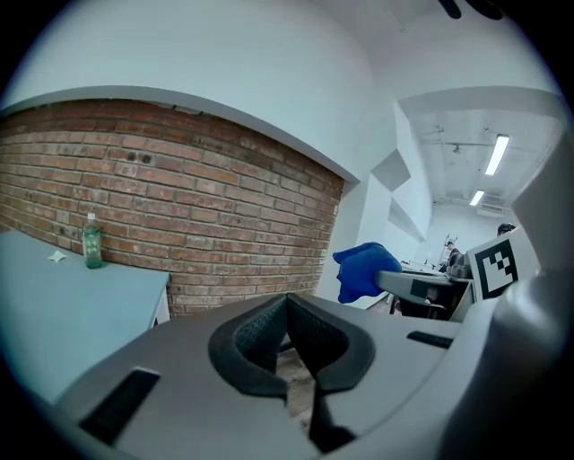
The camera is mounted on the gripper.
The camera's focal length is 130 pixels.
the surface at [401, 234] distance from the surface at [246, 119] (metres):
2.73
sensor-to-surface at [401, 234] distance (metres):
1.98
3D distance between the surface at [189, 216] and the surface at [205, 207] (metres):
0.08
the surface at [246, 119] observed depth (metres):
0.43
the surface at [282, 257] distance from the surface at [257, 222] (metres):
0.25
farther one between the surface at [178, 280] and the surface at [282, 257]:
surface at [282, 257]
